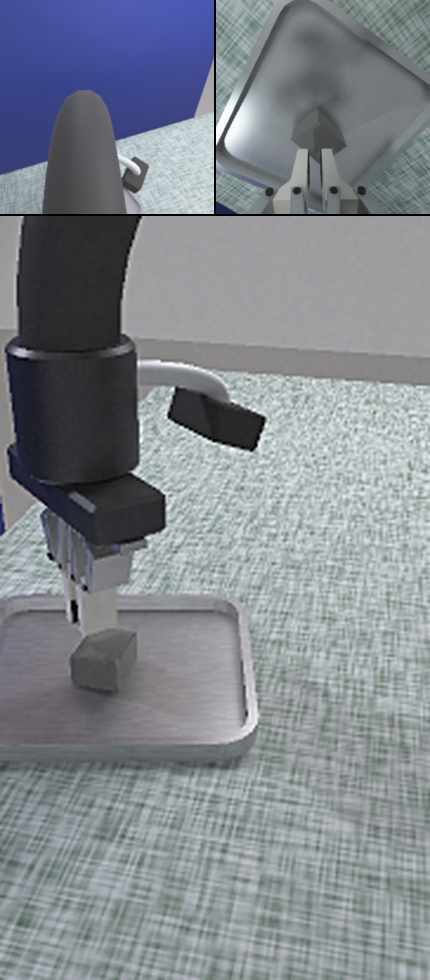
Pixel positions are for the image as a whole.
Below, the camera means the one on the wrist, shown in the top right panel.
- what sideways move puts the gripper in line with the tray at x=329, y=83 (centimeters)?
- Something like 1.3 centimeters right.
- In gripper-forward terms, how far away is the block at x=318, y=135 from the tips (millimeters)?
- Looks like 16 millimeters.
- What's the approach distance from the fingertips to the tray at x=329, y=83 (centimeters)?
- About 4.0 centimeters along the axis.
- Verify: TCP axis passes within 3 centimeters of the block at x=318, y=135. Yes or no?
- yes
